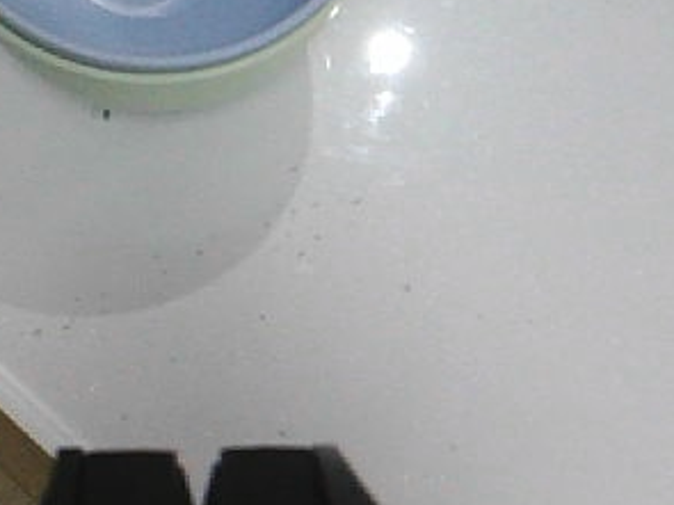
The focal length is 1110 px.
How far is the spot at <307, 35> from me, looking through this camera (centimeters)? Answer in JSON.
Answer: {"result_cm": 32.3}
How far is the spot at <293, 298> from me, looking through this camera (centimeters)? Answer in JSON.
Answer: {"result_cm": 34.2}
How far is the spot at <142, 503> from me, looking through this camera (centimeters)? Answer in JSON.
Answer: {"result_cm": 9.7}
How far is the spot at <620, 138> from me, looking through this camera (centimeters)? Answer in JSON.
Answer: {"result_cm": 37.1}
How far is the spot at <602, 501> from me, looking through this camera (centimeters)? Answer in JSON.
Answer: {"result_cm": 32.8}
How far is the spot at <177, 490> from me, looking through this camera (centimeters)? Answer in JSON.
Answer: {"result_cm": 10.0}
